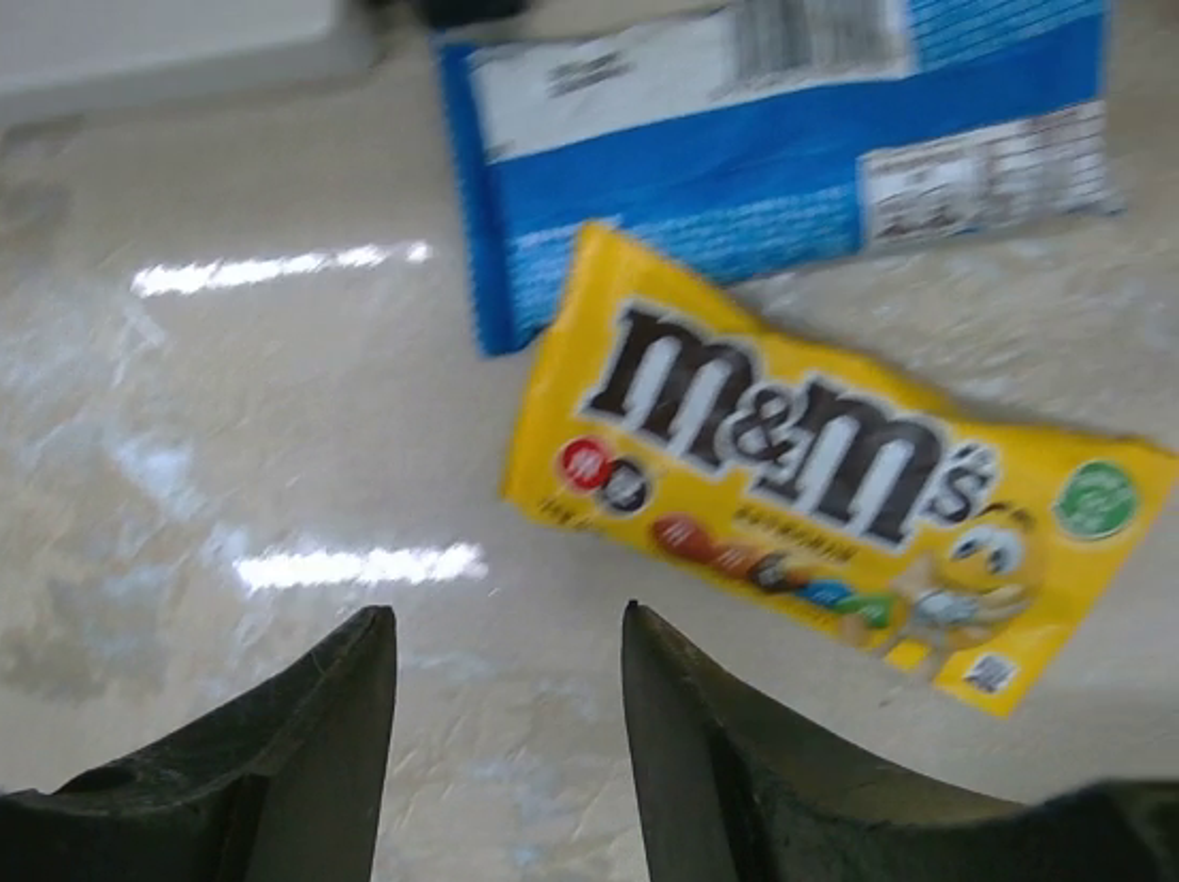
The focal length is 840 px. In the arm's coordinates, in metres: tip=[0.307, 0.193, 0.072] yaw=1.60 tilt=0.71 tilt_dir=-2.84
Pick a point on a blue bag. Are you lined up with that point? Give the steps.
Blue bag: pixel (760, 137)
Spot straight below the gripper: (562, 552)
Offset right in the picture ≈ 0.041 m
Offset up in the picture ≈ 0.086 m
Picture right, in the arm's axes = (cos(yaw), sin(yaw)) = (cos(1.60), sin(1.60)) = (-0.029, 1.000)
Picture up, in the arm's axes = (-sin(yaw), cos(yaw)) = (-1.000, -0.029)
Move = offset right * picture right + offset up * picture up = 0.041 * (-0.029, 1.000) + 0.086 * (-1.000, -0.029) = (-0.087, 0.039) m
New position = tip + move = (0.307, 0.193) + (-0.087, 0.039) = (0.220, 0.232) m
Distance to move = sqrt((-0.087)^2 + 0.039^2) = 0.095 m
Lined up (within 0.02 m)? 0.095 >= 0.02, so no
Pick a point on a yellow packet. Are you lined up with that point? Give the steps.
Yellow packet: pixel (745, 452)
Spot straight below the gripper: (562, 552)
Offset right in the picture ≈ 0.041 m
Offset up in the picture ≈ 0.028 m
Picture right, in the arm's axes = (cos(yaw), sin(yaw)) = (cos(1.60), sin(1.60)) = (-0.029, 1.000)
Picture up, in the arm's axes = (-sin(yaw), cos(yaw)) = (-1.000, -0.029)
Move = offset right * picture right + offset up * picture up = 0.041 * (-0.029, 1.000) + 0.028 * (-1.000, -0.029) = (-0.029, 0.040) m
New position = tip + move = (0.307, 0.193) + (-0.029, 0.040) = (0.278, 0.233) m
Distance to move = sqrt((-0.029)^2 + 0.040^2) = 0.049 m
Lined up (within 0.02 m)? 0.049 >= 0.02, so no
